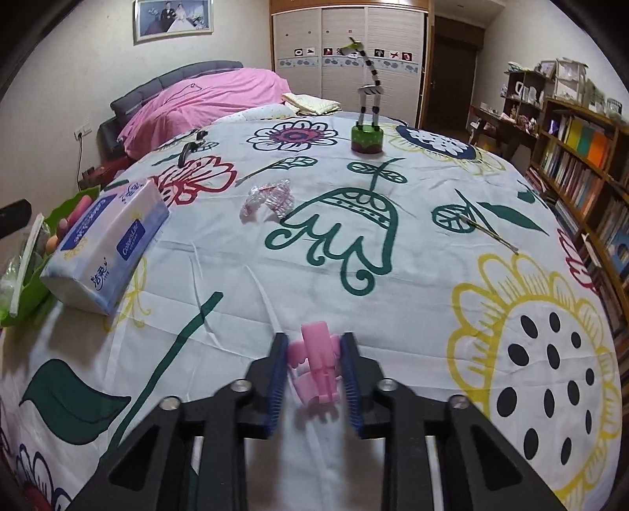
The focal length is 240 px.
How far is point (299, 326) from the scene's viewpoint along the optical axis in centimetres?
13.6

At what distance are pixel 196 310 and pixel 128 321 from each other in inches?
2.33

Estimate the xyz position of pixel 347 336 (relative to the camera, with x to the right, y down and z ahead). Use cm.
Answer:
(1.5, 2.8, 11.1)

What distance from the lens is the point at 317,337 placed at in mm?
111

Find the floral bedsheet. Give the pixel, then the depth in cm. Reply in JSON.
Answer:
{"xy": [393, 283], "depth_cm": 15.4}

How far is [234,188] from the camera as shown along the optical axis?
0.235 m

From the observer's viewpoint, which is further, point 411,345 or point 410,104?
point 410,104

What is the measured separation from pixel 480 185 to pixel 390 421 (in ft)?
1.041

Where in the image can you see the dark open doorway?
(451, 74)

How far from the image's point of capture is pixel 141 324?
0.134 metres

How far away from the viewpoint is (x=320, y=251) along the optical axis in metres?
0.174

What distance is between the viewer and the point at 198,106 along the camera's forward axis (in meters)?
1.122

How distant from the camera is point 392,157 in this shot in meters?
0.284

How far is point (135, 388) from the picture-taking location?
0.106 metres

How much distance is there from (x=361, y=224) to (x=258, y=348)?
125 mm

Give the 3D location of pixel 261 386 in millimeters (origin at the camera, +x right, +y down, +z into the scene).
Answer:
(-19, 39, 78)

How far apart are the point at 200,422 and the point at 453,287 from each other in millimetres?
166

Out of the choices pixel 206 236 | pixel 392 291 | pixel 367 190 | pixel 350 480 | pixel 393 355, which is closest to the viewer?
pixel 350 480

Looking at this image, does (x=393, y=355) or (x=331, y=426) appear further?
(x=393, y=355)
